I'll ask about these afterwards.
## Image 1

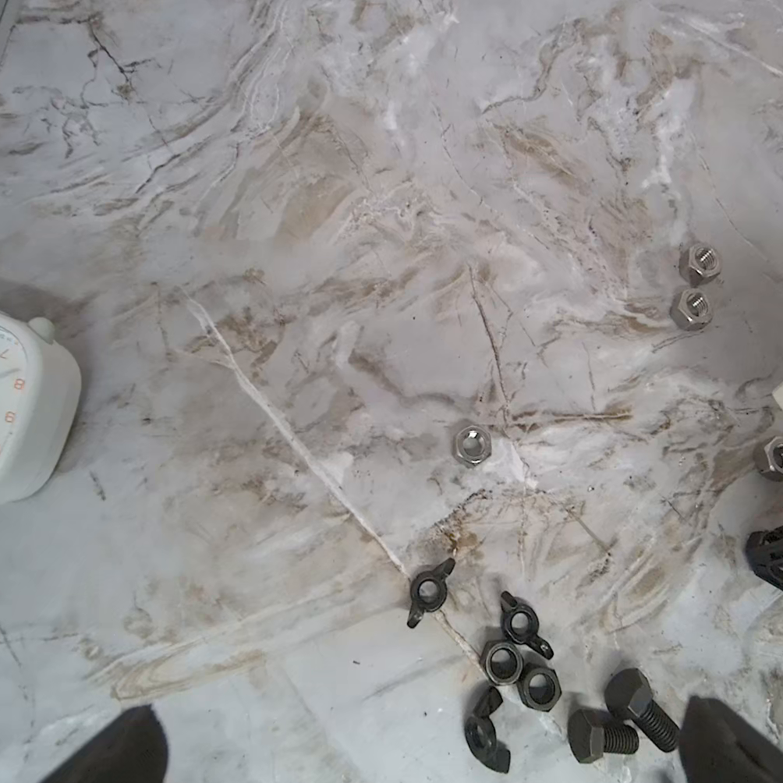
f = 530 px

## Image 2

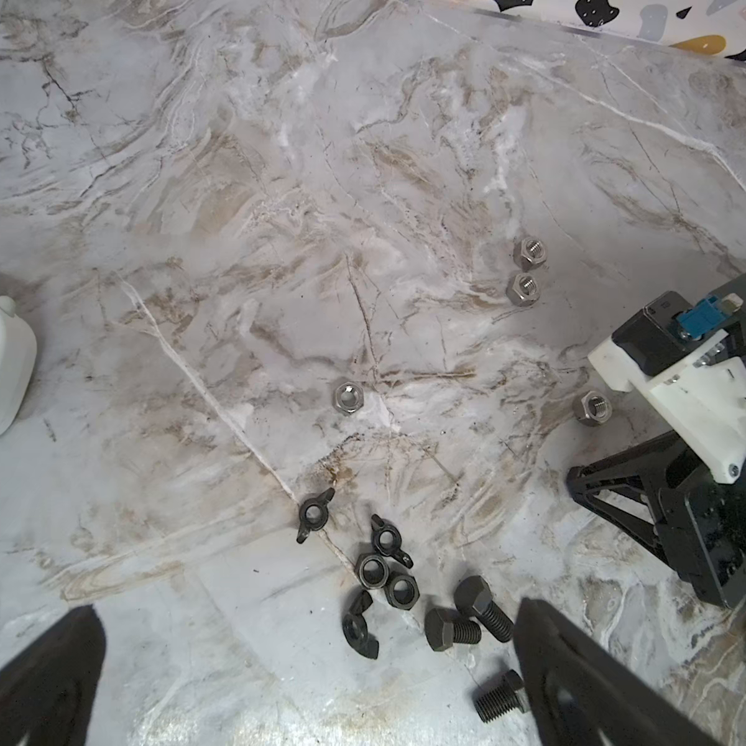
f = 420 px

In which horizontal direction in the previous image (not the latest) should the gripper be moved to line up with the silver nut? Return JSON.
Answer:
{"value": "right"}
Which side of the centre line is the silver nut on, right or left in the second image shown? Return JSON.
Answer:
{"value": "right"}
